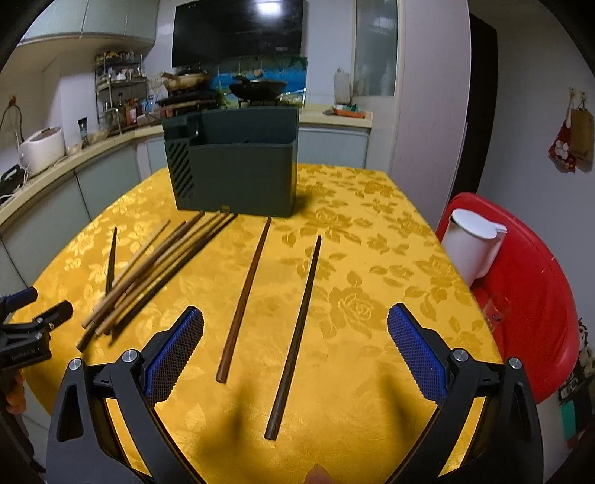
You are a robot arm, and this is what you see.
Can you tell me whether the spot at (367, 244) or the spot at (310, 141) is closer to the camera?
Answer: The spot at (367, 244).
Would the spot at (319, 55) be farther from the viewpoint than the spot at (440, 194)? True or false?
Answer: True.
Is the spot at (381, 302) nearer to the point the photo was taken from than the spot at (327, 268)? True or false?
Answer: True.
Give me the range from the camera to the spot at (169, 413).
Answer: 4.6 inches.
